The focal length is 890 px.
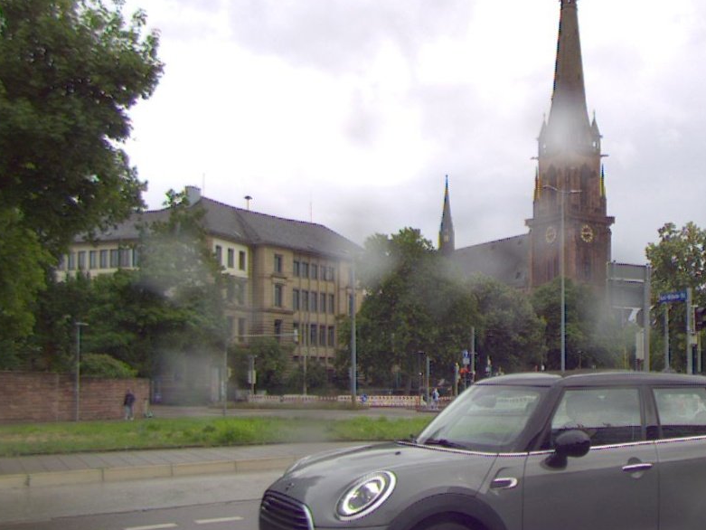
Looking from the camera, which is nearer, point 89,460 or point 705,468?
point 705,468

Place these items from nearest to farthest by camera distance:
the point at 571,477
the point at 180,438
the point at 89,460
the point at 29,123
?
1. the point at 571,477
2. the point at 89,460
3. the point at 180,438
4. the point at 29,123

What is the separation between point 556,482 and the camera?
5.21m

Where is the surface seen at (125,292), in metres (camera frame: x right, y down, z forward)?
(-14.66, 1.92, 61.68)

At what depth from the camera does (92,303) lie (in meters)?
58.6

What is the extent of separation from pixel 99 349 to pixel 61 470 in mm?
38454

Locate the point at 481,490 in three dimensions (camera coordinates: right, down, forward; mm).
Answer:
(763, 1287, 5161)

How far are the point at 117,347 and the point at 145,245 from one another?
372 inches

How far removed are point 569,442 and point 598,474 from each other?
27 cm

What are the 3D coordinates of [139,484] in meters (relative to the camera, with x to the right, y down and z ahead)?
(-3.24, 3.29, 14.17)

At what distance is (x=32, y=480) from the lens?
1347 centimetres

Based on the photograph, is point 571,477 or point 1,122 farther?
point 1,122

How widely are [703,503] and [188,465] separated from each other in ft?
33.3

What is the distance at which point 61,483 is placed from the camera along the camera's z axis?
13482mm

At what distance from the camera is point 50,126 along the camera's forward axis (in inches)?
733

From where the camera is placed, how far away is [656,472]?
5.43 metres

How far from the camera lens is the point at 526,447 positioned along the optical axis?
5.53 meters

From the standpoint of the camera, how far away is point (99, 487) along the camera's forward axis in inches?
549

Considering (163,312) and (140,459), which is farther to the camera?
(163,312)

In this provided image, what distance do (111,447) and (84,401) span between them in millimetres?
32794

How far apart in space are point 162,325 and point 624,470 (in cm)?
5715

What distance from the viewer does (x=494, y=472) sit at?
537cm

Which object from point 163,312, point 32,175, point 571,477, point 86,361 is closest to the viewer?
point 571,477
